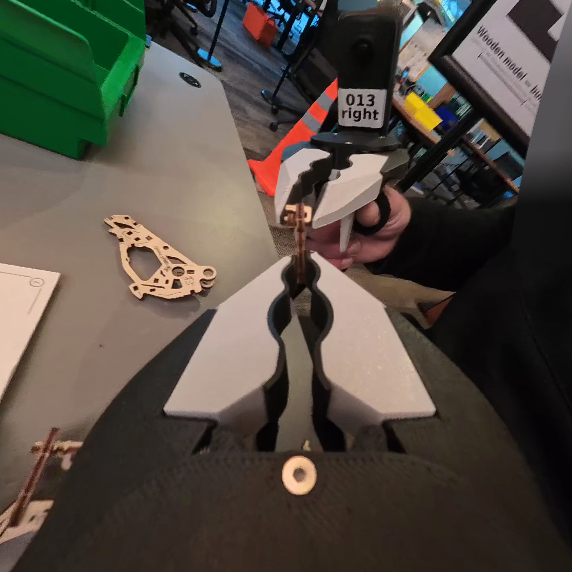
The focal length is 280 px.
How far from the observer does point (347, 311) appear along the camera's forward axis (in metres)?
0.09

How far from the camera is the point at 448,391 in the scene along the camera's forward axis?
0.215ft

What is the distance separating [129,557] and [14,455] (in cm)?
14.7

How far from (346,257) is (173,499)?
22.2 cm

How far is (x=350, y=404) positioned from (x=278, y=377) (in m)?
0.02

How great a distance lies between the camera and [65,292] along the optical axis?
0.620 feet

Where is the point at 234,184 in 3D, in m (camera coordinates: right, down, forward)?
(-0.065, -0.131, 0.359)

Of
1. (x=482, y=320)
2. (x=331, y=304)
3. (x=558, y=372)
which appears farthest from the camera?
(x=482, y=320)

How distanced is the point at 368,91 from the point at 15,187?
0.27 meters

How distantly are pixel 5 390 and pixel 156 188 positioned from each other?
204 millimetres

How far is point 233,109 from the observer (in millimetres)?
2180

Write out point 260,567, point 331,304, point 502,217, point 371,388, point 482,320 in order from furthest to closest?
point 502,217
point 482,320
point 331,304
point 371,388
point 260,567

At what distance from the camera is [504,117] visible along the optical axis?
16.40 inches

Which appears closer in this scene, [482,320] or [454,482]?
[454,482]

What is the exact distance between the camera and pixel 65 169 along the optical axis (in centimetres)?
24.1

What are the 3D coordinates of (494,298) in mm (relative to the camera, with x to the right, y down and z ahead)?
(190, 11, 240)

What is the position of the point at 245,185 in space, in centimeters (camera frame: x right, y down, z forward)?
(-5.3, -13.5, 37.2)

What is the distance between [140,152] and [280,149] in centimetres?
152.5

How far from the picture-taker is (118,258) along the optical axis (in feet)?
0.73

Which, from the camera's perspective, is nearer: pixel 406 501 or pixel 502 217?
pixel 406 501

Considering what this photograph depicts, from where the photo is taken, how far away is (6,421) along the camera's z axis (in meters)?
0.14

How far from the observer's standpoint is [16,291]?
172 mm

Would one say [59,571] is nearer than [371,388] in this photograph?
Yes
